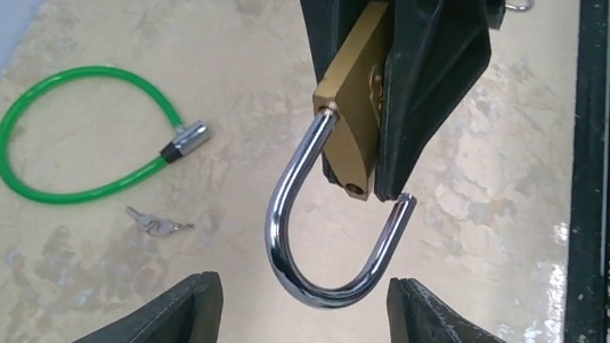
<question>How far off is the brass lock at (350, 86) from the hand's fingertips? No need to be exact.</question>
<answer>0.07 meters.</answer>
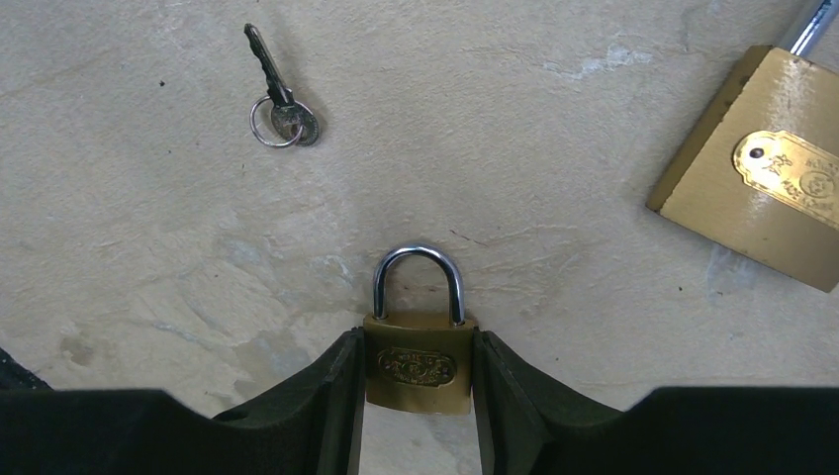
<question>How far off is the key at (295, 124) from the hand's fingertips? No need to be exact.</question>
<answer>0.08 meters.</answer>
